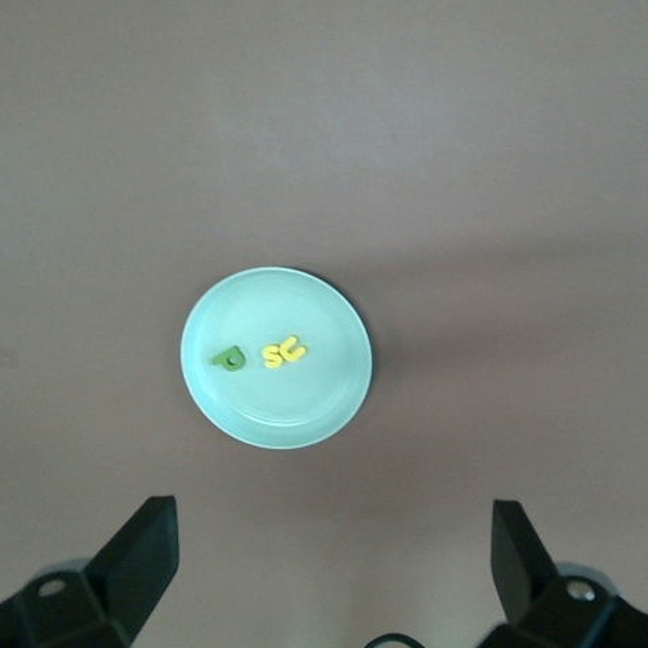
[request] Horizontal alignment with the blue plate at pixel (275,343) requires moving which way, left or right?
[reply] left
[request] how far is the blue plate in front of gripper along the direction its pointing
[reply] 41.1 centimetres
